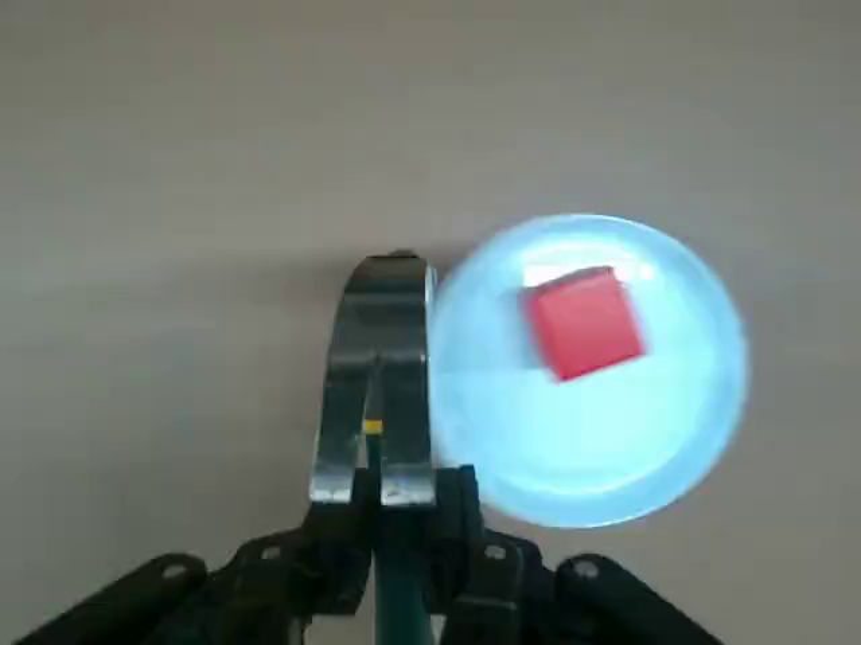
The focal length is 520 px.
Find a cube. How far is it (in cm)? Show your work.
Location: (583, 323)
Edge pixels: (533, 339), (631, 306)
Size in pixels = sqrt((631 - 533)^2 + (339 - 306)^2) = 103 px
Actual size ≈ 5.3 cm
Depth = focal length * actual size / size in pixels = 520 * 5.3 / 103 = 26.8 cm
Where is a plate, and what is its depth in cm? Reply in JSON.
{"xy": [604, 444], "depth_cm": 31.5}
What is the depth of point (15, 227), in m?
0.327
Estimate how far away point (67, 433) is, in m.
0.342
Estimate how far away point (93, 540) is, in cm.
35.0
